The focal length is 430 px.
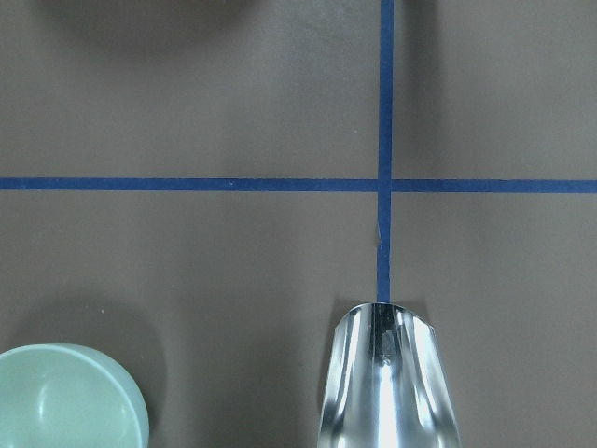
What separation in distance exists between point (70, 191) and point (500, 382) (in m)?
0.366

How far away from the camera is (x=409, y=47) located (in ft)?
1.084

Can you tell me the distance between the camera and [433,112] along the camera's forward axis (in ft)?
1.078

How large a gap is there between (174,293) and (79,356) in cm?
7.8

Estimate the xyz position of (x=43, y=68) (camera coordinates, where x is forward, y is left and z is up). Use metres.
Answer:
(0.348, 0.208, 0.125)

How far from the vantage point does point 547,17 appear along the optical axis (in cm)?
32.4

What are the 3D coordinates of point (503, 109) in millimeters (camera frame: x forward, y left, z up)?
(325, -154, 85)

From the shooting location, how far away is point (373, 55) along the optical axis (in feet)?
1.090

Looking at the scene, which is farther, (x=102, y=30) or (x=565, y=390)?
(x=102, y=30)

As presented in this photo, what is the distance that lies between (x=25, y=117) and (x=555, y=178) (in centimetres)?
41.8

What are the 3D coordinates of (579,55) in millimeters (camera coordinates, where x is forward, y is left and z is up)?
(322, -210, 125)

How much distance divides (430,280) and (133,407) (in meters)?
0.238

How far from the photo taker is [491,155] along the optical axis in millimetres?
326

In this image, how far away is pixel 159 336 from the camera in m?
0.341

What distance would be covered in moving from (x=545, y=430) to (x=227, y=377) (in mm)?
244

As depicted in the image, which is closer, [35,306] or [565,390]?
[565,390]

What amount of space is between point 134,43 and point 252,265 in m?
0.201

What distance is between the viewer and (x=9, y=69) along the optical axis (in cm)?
35.0

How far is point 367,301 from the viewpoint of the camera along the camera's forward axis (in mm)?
331

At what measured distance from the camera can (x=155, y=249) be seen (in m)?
0.342
